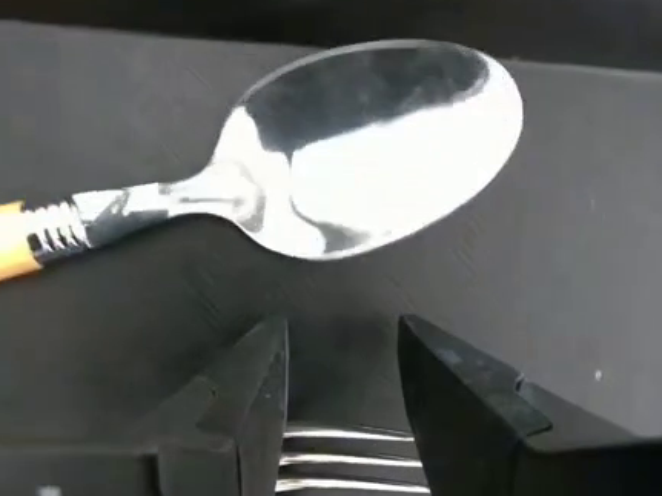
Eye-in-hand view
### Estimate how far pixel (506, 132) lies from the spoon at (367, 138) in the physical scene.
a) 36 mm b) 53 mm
a)

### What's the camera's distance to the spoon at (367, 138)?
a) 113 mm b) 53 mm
a)

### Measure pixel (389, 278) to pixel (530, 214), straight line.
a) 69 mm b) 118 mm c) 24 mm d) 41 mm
d)

